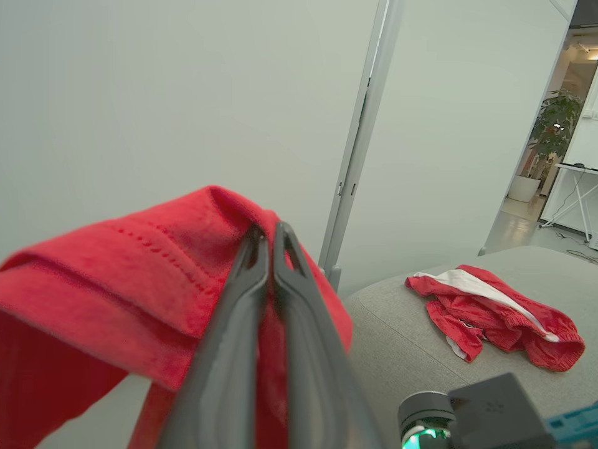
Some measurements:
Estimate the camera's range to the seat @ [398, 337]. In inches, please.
21.4
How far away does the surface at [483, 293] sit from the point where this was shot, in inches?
20.5
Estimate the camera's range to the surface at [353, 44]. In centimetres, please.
69.7
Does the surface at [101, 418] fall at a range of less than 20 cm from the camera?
No.
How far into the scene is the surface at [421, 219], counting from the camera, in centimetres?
114.9
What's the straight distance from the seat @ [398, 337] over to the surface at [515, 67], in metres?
1.125
